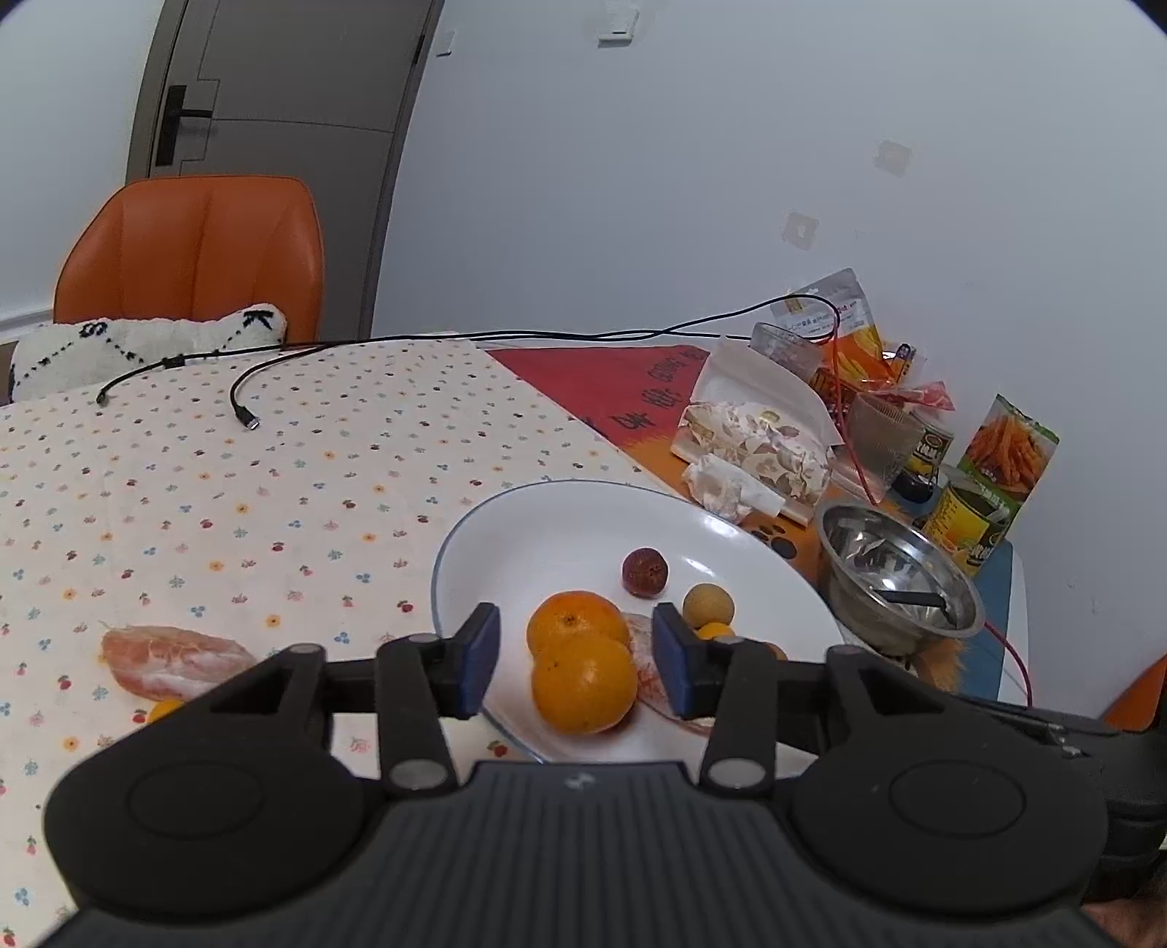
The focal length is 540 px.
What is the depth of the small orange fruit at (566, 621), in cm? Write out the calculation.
Real size ≈ 4.0 cm
Endpoints: (527, 625), (623, 617)
Size in pixels = sqrt((623 - 527)^2 + (625 - 617)^2) = 96 px
Depth = focal length * real size / size in pixels = 540 * 4.0 / 96 = 22.5 cm
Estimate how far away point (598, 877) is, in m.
0.044
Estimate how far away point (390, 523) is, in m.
0.299
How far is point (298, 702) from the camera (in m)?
0.074
